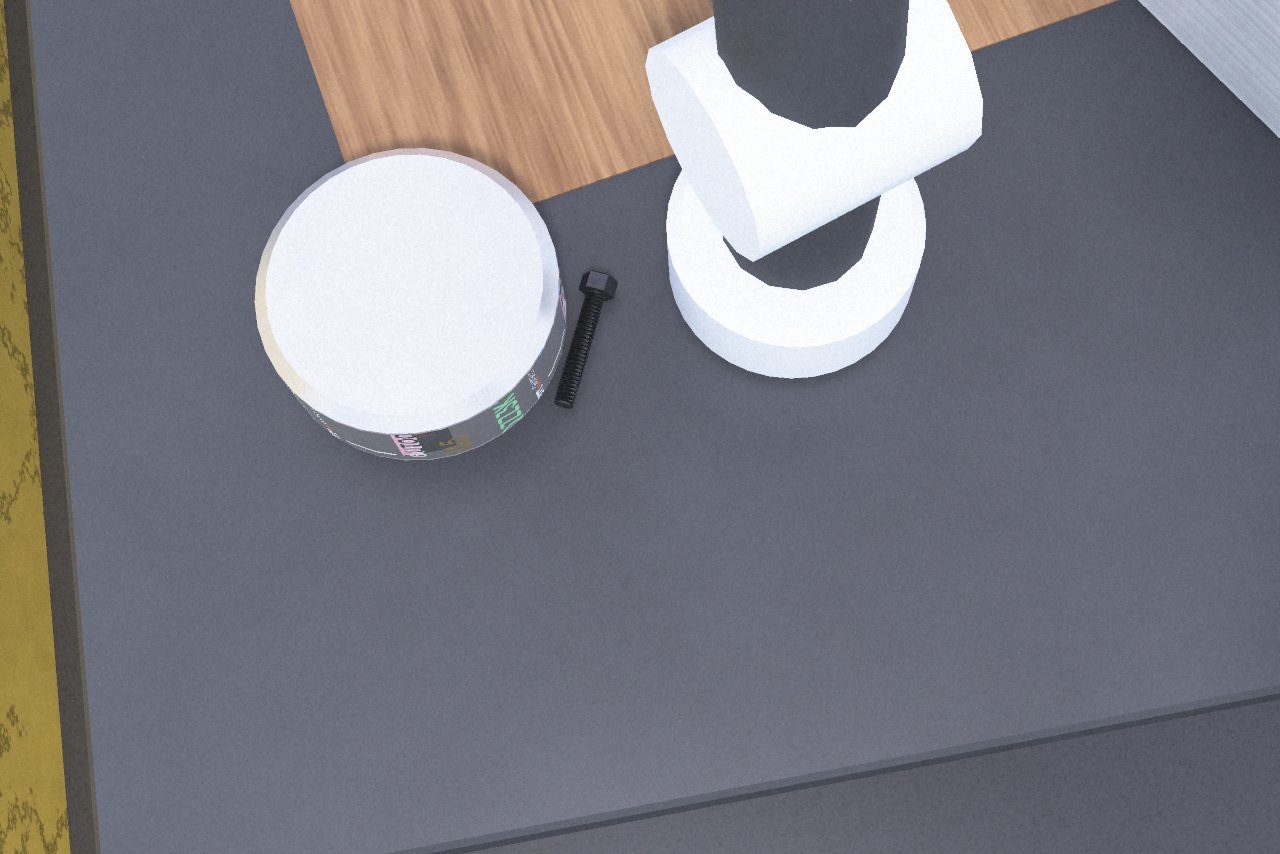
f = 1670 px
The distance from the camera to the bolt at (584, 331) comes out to 48.4 cm.
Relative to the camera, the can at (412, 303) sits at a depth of 45.8 cm.
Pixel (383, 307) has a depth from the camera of 45.8 cm.
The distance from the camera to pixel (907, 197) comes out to 46.2 cm.
